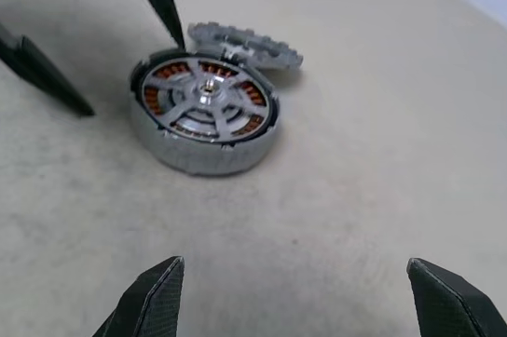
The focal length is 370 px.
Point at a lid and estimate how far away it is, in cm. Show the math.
Position in the image: (245, 38)
Opposite edges: (188, 28), (301, 64)
Span in pixels = √((301 − 188)² + (64 − 28)²) = 119 px
Real span ≈ 8.8 cm
Depth = focal length × real span / span in pixels = 370 × 8.8 / 119 = 27.4 cm
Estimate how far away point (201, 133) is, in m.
0.20
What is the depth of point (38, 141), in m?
0.20
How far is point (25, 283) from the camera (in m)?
0.15
